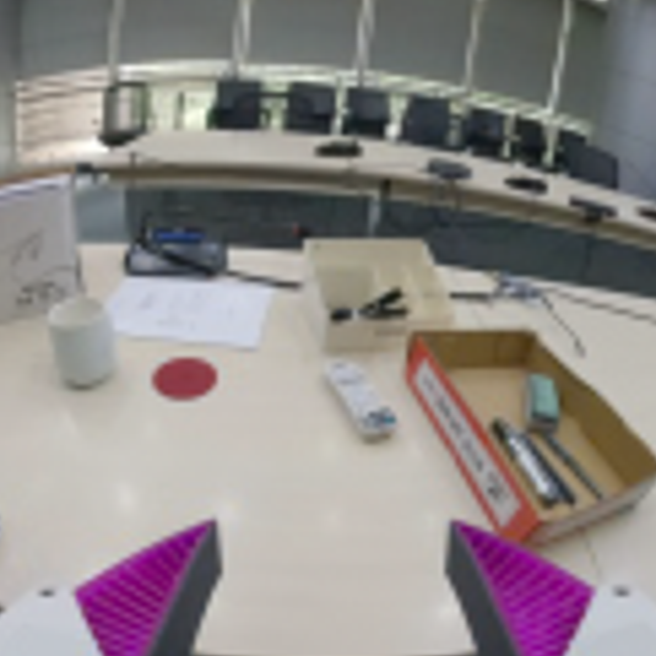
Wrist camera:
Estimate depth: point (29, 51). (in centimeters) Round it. 387 centimeters.
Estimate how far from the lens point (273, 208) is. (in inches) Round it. 92 inches.
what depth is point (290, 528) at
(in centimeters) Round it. 44 centimeters.
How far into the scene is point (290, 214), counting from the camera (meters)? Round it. 2.40 meters.
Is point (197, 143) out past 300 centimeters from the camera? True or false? False.
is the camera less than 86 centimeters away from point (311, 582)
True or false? True.
